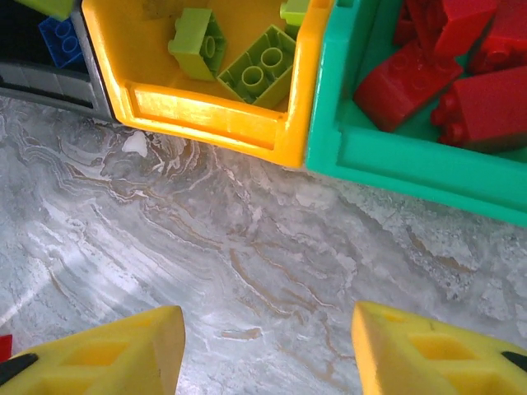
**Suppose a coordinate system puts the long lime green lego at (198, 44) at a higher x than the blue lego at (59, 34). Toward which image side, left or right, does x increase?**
Right.

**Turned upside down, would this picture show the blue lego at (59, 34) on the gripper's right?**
Yes.

